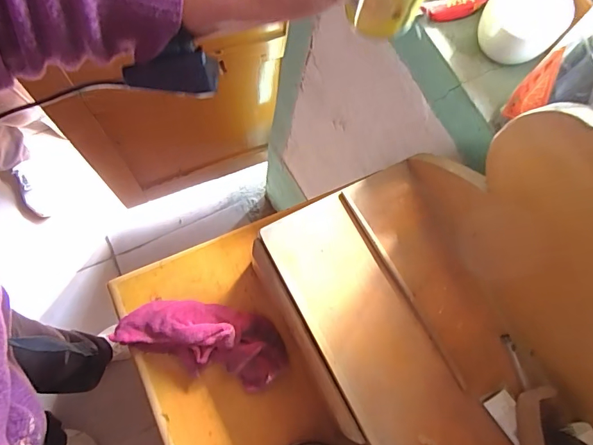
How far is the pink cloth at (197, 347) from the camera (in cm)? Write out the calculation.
Edge pixels: (124, 315), (285, 368)
Physical size ~ 20.4 cm
Size in pixels = sqrt((285 - 124)**2 + (368 - 315)**2) = 169 px
Focal length ~ 420 px
Distance from the camera = focal length * physical size / size in pixels = 420 * 20.4 / 169 = 50.7 cm
